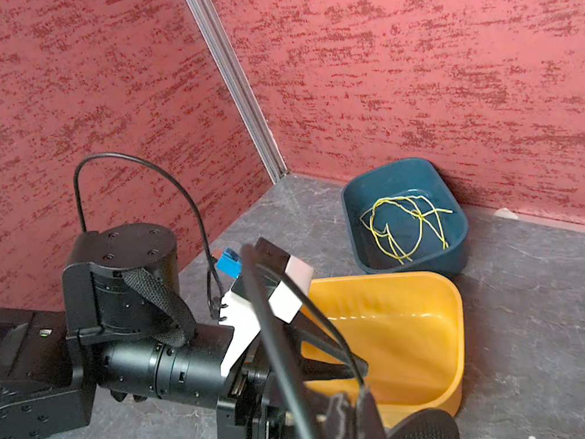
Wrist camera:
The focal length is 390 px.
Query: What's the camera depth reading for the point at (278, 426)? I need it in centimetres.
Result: The point at (278, 426) sits about 29.6 cm away.
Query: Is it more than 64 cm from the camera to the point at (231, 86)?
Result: yes
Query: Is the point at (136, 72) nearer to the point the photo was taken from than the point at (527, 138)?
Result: no
